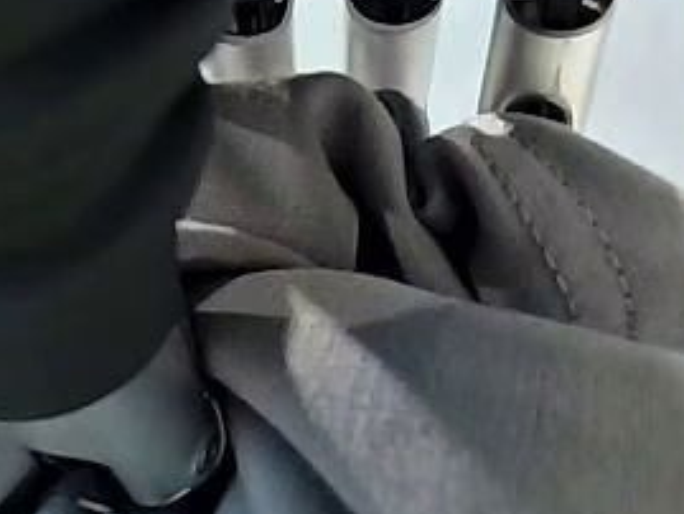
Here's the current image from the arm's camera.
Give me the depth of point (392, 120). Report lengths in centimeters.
From the lens, point (392, 120) is about 11.2 centimeters away.

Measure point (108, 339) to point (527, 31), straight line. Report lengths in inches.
As the crow flies, point (108, 339) to point (527, 31) is 3.5 inches.

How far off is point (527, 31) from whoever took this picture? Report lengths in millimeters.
In camera coordinates, point (527, 31) has a depth of 129 millimeters.

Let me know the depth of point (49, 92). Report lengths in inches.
The camera sees point (49, 92) at a depth of 2.0 inches.

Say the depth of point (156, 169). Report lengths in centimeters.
The camera is separated from point (156, 169) by 6.3 centimeters.

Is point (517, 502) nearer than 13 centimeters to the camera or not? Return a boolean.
true

